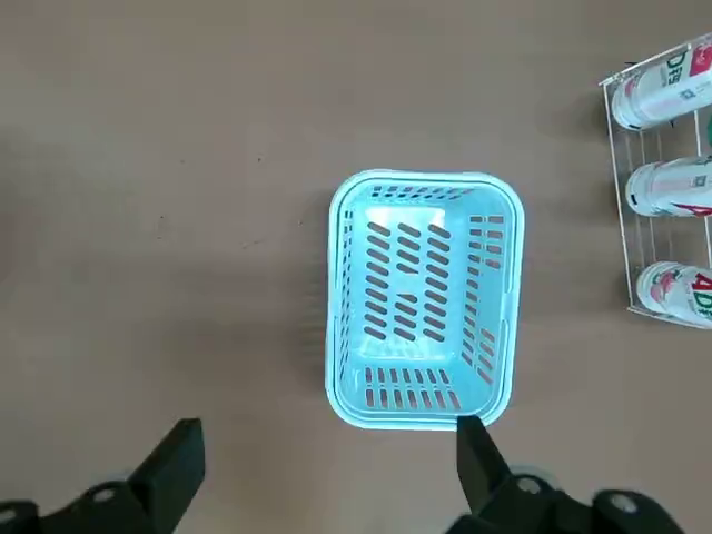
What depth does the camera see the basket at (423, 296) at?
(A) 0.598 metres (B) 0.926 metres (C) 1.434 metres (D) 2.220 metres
A
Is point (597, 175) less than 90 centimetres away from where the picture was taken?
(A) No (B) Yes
B
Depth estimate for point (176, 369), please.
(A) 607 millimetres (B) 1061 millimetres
A
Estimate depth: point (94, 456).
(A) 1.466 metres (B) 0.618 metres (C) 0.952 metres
B
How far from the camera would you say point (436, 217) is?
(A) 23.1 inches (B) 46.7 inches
A
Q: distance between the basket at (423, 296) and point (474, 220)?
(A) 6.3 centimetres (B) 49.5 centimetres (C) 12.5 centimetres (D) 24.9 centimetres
C
